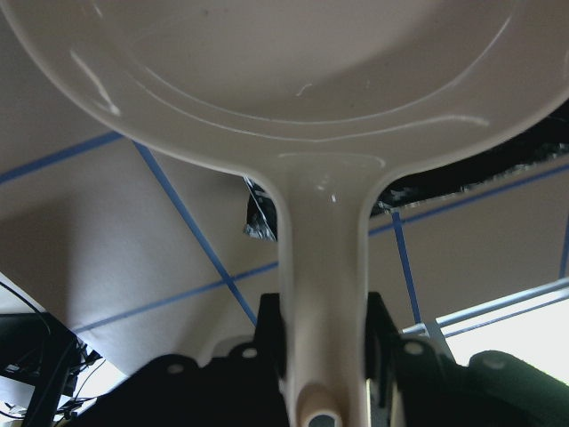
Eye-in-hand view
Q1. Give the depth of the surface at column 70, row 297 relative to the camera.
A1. 23.6 in

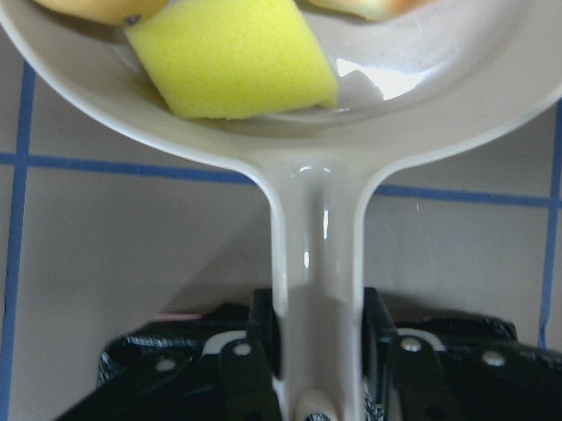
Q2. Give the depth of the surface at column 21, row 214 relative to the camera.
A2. 13.3 in

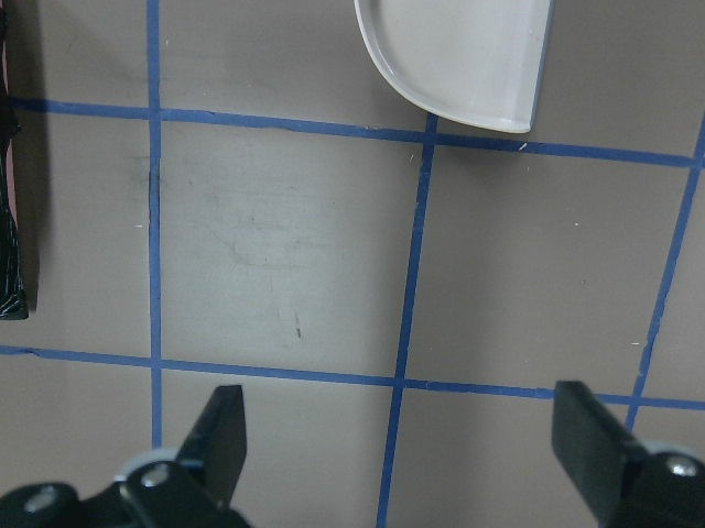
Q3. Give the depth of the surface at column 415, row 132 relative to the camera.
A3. 17.7 in

